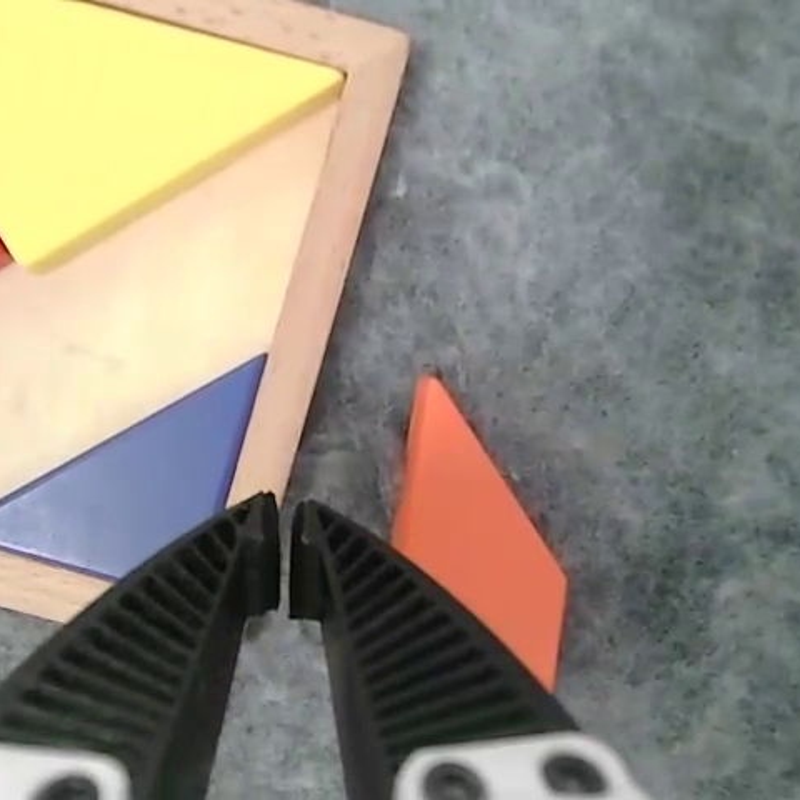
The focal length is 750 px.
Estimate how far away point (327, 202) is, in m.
0.142
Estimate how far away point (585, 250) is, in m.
0.151
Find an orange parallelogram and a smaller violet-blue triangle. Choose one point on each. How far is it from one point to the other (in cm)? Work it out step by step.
Orange parallelogram: pixel (475, 519), depth ≈ 14.2 cm
Smaller violet-blue triangle: pixel (125, 484), depth ≈ 14.3 cm
Offset across the image ≈ 6.6 cm
Depth offset = 14.3 - 14.2 = 0.1 cm
Straight-line distance = √(offset across the image² + depth offset²) = √(6.6² + 0.1²) = 6.6 cm
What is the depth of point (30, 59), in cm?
13.9
